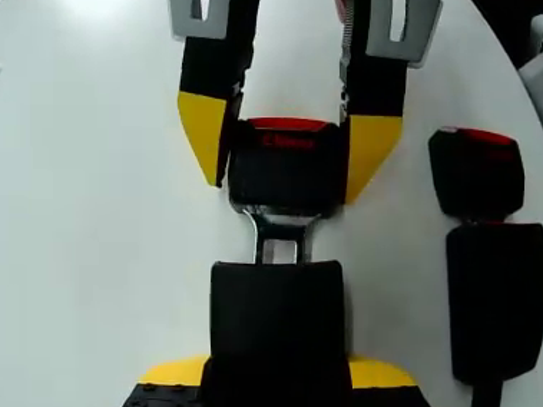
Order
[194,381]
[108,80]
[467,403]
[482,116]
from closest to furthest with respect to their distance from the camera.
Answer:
1. [194,381]
2. [467,403]
3. [482,116]
4. [108,80]

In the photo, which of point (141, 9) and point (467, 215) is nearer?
point (467, 215)

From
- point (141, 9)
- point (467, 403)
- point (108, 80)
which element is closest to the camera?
point (467, 403)

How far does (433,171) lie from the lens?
14.6cm

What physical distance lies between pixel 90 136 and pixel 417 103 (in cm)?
21.2

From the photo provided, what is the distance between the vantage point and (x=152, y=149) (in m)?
0.17

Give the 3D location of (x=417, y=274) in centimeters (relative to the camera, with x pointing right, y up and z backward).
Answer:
(7.1, -3.4, -13.2)

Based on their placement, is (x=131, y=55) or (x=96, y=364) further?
(x=131, y=55)

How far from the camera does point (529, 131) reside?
160mm

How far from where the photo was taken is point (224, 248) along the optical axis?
0.14 metres

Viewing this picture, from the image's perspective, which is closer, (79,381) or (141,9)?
(79,381)

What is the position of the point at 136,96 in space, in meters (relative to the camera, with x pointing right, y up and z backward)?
(-0.091, 0.072, -0.182)

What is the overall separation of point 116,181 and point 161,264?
58 mm

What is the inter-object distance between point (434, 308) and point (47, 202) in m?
0.23

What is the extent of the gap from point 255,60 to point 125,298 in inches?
6.45

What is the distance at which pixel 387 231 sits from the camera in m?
0.14

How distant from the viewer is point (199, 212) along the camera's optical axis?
0.490 ft

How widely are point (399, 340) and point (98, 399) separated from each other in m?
0.15

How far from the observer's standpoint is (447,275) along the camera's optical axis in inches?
5.01

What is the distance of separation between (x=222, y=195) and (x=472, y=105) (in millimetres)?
175

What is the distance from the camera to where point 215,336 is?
101 mm

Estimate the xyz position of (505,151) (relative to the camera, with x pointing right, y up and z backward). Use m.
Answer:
(0.119, 0.028, -0.120)

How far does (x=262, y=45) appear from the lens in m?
0.19
